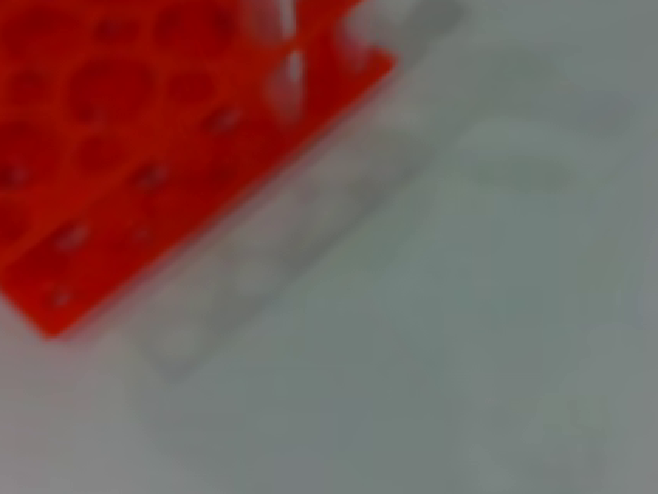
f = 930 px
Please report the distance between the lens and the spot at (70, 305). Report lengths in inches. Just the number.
12.9

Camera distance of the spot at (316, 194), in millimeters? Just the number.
356

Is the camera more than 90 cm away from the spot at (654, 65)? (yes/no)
No

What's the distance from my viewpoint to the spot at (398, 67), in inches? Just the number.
15.3

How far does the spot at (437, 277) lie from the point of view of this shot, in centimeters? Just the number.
33.3

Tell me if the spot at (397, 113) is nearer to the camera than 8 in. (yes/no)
No

